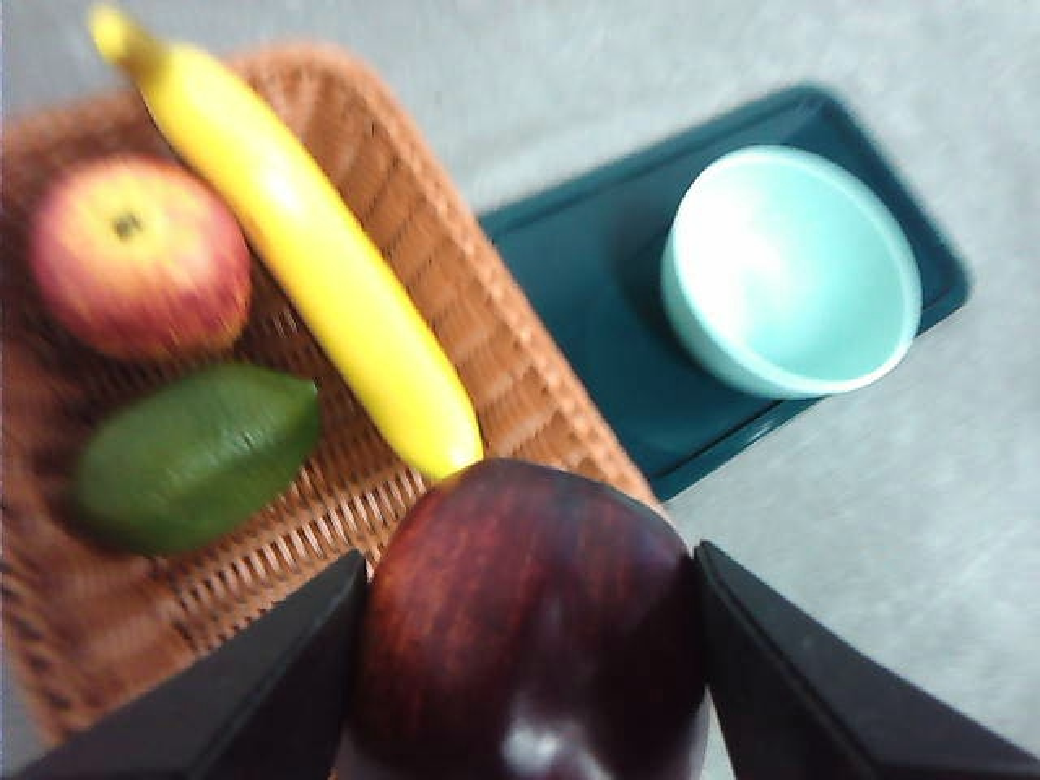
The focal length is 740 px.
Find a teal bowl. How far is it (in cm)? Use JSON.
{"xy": [792, 280], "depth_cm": 38.7}
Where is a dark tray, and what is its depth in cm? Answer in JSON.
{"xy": [582, 242], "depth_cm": 37.6}
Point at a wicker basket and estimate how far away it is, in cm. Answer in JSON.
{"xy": [103, 624], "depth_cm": 23.8}
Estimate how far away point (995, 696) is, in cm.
35.2
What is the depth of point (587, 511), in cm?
10.8
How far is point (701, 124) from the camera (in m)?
0.42
